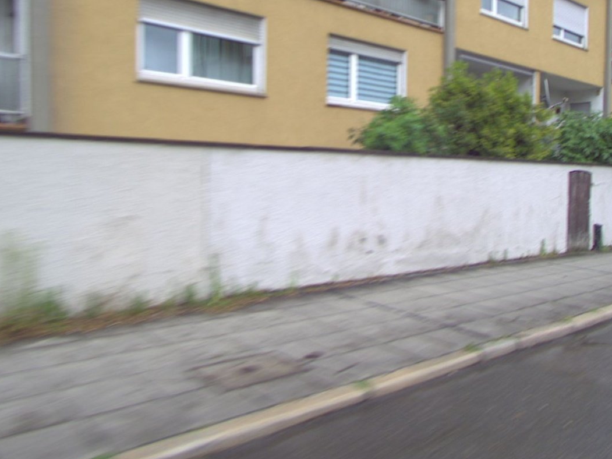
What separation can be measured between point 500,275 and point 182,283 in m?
5.00

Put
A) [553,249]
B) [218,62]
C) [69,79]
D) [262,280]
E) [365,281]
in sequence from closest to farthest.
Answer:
[262,280] < [365,281] < [69,79] < [218,62] < [553,249]

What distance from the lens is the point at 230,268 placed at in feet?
22.1

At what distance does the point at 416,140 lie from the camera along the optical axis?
8.67 m

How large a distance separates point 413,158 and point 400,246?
127 centimetres

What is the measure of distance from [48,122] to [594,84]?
17.7 m

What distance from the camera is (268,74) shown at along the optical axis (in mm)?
10609

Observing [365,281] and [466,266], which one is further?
[466,266]

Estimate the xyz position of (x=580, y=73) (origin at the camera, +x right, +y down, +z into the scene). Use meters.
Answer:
(8.99, -4.92, 18.08)

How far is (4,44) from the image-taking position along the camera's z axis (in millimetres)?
9140

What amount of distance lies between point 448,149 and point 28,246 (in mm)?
6849

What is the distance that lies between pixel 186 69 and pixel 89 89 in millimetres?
1708

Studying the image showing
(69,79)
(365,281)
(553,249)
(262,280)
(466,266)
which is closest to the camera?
(262,280)

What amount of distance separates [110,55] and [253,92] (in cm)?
264

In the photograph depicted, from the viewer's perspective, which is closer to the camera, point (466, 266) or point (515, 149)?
point (466, 266)

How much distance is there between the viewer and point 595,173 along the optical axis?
12378 mm

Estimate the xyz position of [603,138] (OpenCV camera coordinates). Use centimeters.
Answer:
(690, -202, 1284)

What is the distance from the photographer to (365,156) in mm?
7896

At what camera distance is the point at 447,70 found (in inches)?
406

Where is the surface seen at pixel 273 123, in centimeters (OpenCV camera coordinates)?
(-59, -191, 1077)

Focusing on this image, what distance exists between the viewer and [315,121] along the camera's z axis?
448 inches

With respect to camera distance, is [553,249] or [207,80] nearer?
[207,80]

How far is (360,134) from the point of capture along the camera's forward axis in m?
9.67
